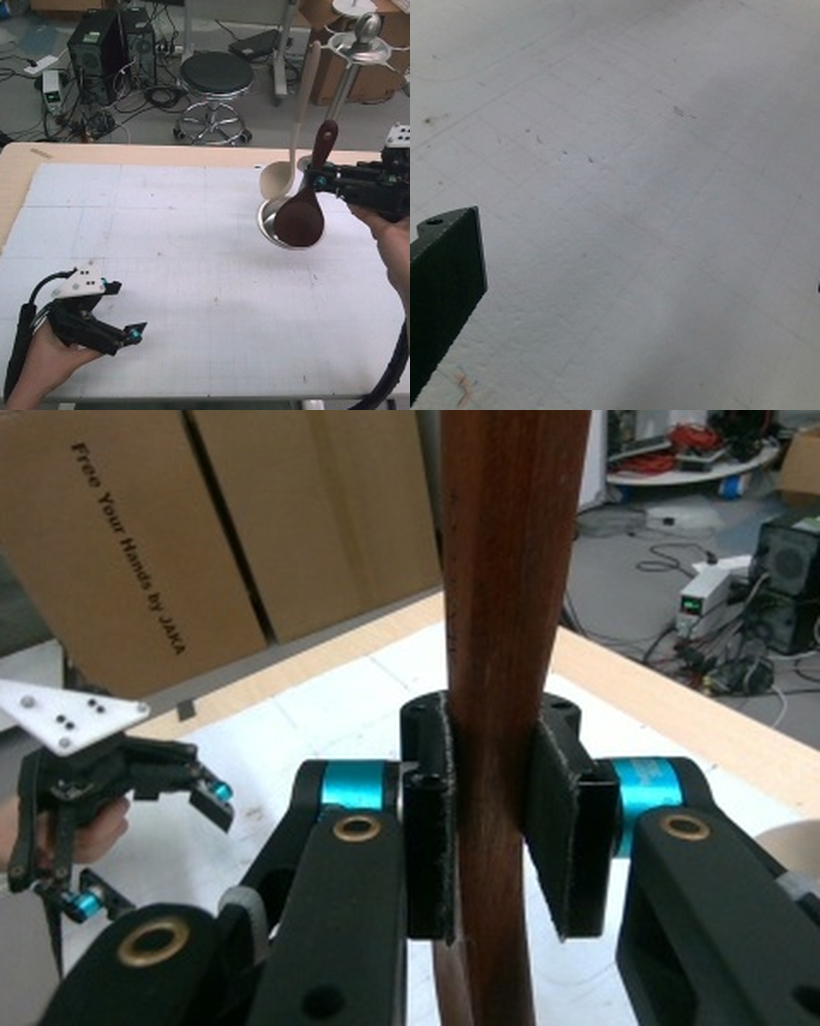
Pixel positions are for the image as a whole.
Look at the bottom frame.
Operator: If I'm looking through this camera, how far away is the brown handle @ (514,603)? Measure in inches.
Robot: ~3.1 inches
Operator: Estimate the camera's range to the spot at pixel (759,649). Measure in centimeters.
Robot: ~158.6 centimeters
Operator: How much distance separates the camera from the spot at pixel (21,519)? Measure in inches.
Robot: ~65.2 inches
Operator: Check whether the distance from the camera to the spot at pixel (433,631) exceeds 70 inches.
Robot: nope
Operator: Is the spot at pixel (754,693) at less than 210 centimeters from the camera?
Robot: yep
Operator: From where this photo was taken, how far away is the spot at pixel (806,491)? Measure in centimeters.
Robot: ~228.2 centimeters
